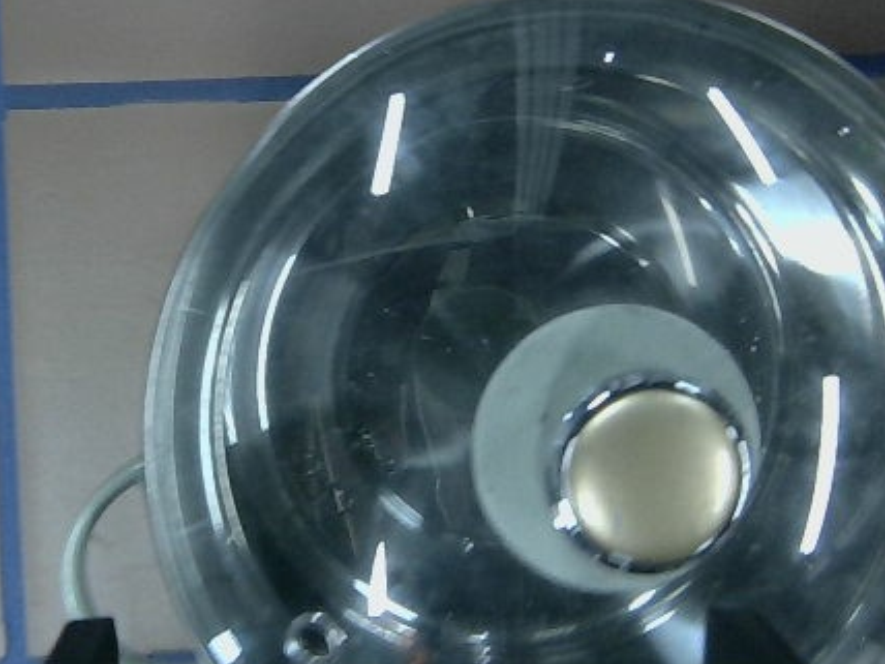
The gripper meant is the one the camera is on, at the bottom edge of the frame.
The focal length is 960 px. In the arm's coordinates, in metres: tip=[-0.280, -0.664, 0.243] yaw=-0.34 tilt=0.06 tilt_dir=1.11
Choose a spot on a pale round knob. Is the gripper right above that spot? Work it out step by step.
Pale round knob: at (652, 466)
Spot straight below the gripper: (362, 431)
Error right in the picture ≈ 0.056 m
Error up in the picture ≈ 0.018 m (as if seen from straight overhead; perspective puts the point's pixel below the landing spot)
Picture right, in the arm's axes = (cos(yaw), sin(yaw)) = (cos(-0.34), sin(-0.34)) = (0.943, -0.333)
Picture up, in the arm's axes = (-sin(yaw), cos(yaw)) = (0.333, 0.943)
Move = error right · picture right + error up · picture up = 0.056 · (0.943, -0.333) + 0.018 · (0.333, 0.943) = (0.059, -0.002) m
New position = tip + move = (-0.280, -0.664) + (0.059, -0.002) = (-0.221, -0.666) m
Length of the move = √(0.059² + (-0.002)²) = 0.059 m
Lined up (within 0.02 m)? 0.059 ≥ 0.02, so no
